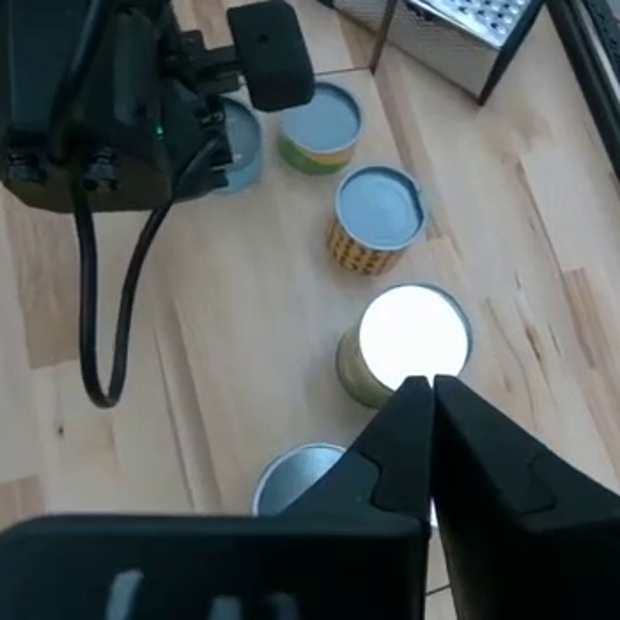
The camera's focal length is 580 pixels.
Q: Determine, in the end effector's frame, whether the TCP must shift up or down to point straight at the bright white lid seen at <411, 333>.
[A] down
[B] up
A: [A]
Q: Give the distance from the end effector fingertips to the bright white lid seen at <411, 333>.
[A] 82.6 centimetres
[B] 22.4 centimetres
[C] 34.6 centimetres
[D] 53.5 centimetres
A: [B]
